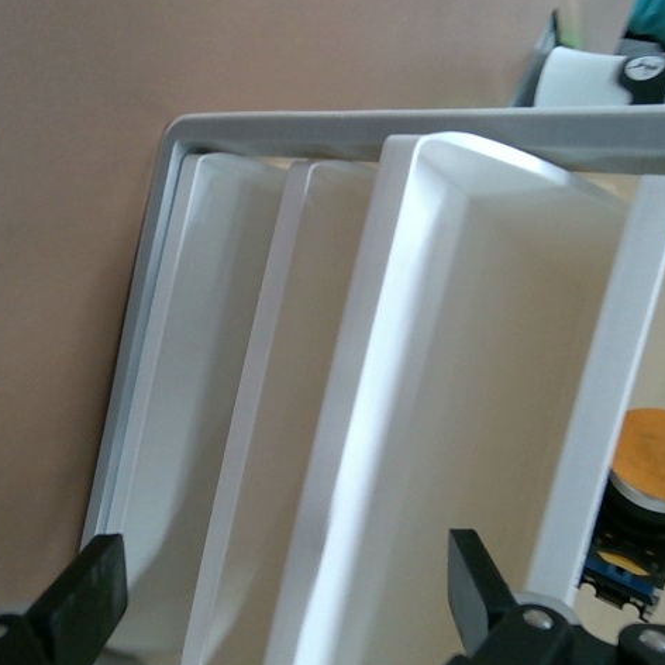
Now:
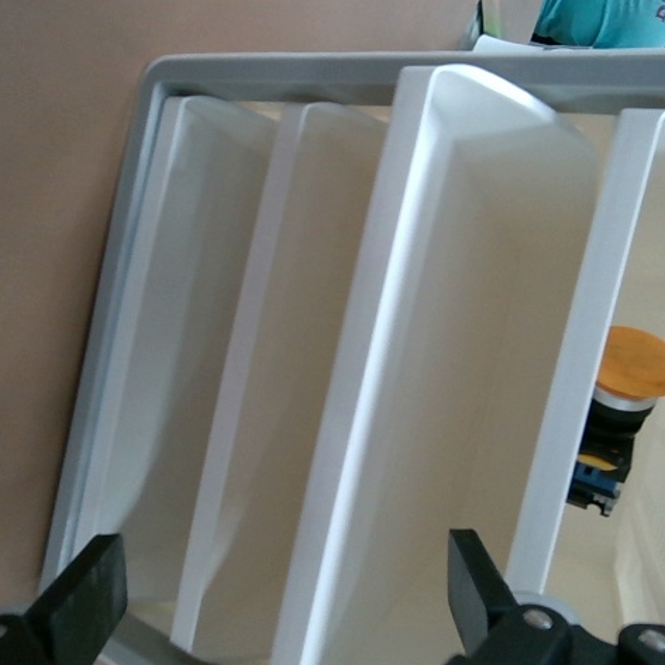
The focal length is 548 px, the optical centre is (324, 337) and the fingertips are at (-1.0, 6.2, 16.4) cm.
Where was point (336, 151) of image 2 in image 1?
[349, 205]
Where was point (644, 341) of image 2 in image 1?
out of view
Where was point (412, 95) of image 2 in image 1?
[396, 165]
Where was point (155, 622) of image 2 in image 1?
out of view
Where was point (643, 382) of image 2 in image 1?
out of view
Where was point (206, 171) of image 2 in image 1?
[228, 222]
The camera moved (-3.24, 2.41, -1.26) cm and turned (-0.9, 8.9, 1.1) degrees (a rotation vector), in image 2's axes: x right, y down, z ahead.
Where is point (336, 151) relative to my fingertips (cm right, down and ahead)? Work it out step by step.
Match in image 1: (349, 205)
Lens distortion: small
With the camera's turn undone = (349, 205) rotated by (0.9, -8.9, -1.1) degrees = (261, 195)
Parallax in x = 261 - 336 = -75 px
Pixels from centre = 261 - 324 = -63 px
Depth = (focal length * move right - pixels from centre * move ahead) / parallax = (548 * (-3.24) - (-63) * (-1.26)) / (-75) = (-1775.52 - 79.38) / (-75) = -1854.9 / (-75) = 24.7 cm
Right of the camera = (x - centre x) * depth / focal length = (336 - 324) * 24.7 / 548 = 0.5 cm
Down from the camera = (y - centre y) * depth / focal length = (151 - 337) * 24.7 / 548 = -8.4 cm
Offset = (right, down, depth) - fingertips = (0.5, -8.4, 24.7) - (-1.0, 6.2, 16.4) = (1.5, -14.6, 8.3) cm
If I closed now, would that point be between the fingertips? no
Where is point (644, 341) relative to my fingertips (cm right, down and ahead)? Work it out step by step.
Match in image 1: out of view, so can't triangulate
Depth ~ 20.6 cm
Right of the camera ~ 12.2 cm
Down from the camera ~ 0.2 cm
Offset = (right, down, depth) - fingertips = (12.2, 0.2, 20.6) - (-1.0, 6.2, 16.4) = (13.2, -6.0, 4.2) cm
If I closed now, would that point be between the fingertips? no
